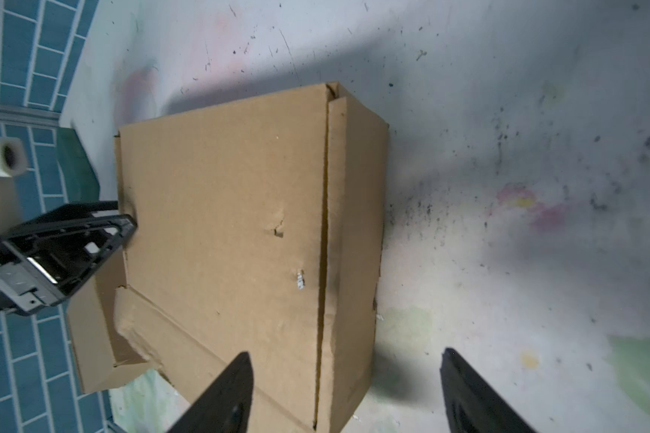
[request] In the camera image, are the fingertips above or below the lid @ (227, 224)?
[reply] below
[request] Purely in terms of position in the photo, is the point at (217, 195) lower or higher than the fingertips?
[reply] higher
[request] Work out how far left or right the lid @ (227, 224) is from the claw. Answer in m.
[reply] 0.072m to the left
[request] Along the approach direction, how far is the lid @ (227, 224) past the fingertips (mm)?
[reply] 81mm
